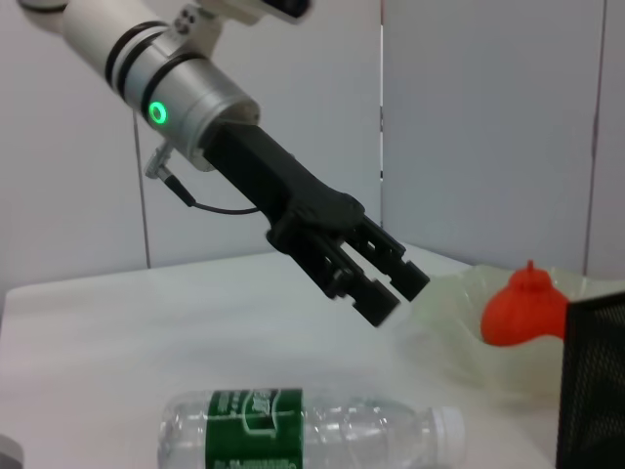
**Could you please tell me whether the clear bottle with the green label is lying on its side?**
Yes, the bottle is lying on its side.

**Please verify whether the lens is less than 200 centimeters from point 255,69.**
Yes

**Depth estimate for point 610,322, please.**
32.1 centimeters

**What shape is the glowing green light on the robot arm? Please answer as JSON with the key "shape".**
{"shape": "ring"}

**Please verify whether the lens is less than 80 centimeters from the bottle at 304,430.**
Yes

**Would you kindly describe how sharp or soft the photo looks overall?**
Slightly soft and blurry

